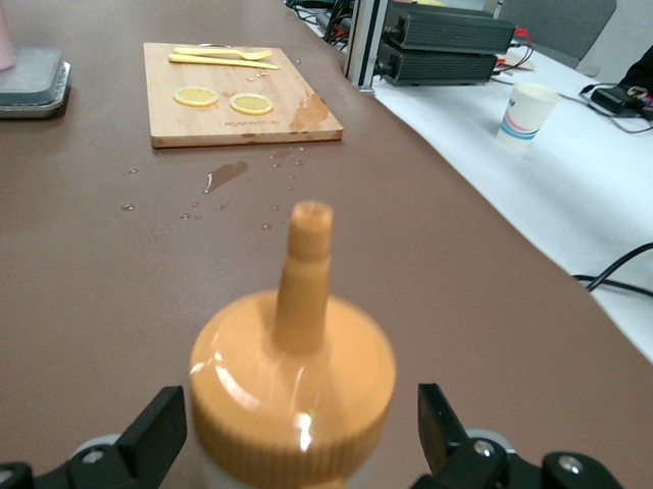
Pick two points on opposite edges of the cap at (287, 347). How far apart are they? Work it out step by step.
True size ≈ 7.2 cm
Edge pixels: (229, 304), (384, 420)
Size in the image = √((384 − 229)² + (420 − 304)²) = 194 px
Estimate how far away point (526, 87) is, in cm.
59.8
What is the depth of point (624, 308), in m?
0.380
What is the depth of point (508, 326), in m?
0.333
